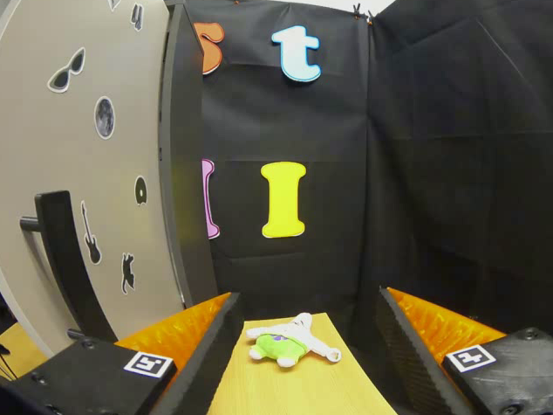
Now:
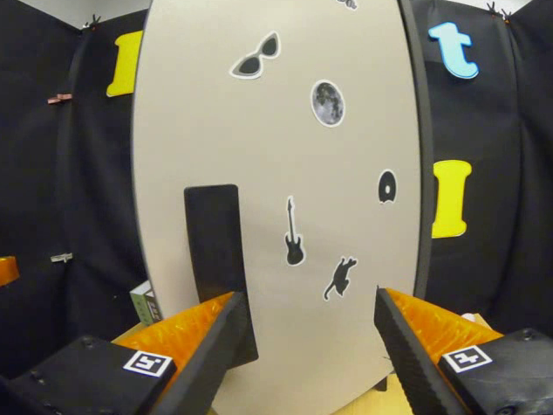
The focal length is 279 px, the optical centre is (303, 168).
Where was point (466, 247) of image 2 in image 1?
[309, 247]
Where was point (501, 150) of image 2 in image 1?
[343, 152]
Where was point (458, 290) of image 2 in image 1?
[308, 289]
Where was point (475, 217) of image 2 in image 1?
[314, 217]
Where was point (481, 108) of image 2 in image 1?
[321, 111]
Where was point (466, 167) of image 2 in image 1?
[299, 168]
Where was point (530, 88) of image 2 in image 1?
[380, 90]
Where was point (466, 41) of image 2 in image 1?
[313, 44]
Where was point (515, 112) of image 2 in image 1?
[361, 113]
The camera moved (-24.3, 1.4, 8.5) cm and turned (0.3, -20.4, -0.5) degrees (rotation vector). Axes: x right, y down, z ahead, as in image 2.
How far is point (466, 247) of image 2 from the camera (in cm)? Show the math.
Same point in image 1: (309, 247)
Lens distortion: too large to triangulate
Depth ≈ 91.6 cm
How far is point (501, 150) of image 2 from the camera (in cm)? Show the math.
Same point in image 1: (343, 152)
Lens distortion: too large to triangulate
Depth ≈ 89.2 cm
